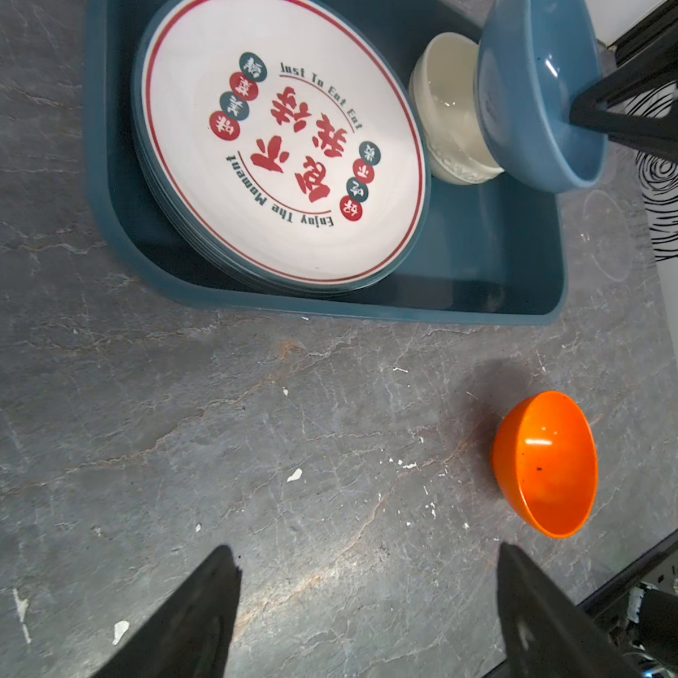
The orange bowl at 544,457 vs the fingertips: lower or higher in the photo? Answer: In the photo, the orange bowl at 544,457 appears higher than the fingertips.
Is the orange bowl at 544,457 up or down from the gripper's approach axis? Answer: In the gripper's frame, the vertical direction toward the orange bowl at 544,457 is down.
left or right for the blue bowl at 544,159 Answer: For alignment with the blue bowl at 544,159, the direction of travel is right.
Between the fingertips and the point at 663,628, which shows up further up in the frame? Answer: In the frame, the fingertips appear further up.
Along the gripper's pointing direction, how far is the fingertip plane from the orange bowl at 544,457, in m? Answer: Depth-wise, along the approach, the orange bowl at 544,457 lies in front of the fingers by 0.220 m.
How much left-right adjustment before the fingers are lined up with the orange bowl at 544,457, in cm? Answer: In the left-right direction, the orange bowl at 544,457 is displaced from the claw by 17.3 cm right.
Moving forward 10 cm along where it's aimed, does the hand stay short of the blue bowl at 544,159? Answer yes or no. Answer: yes
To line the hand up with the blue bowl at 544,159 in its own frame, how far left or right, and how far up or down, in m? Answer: In the gripper's own frame, pointing the fingers straight at the blue bowl at 544,159 calls for a shift of 0.102 m right and 0.080 m up.
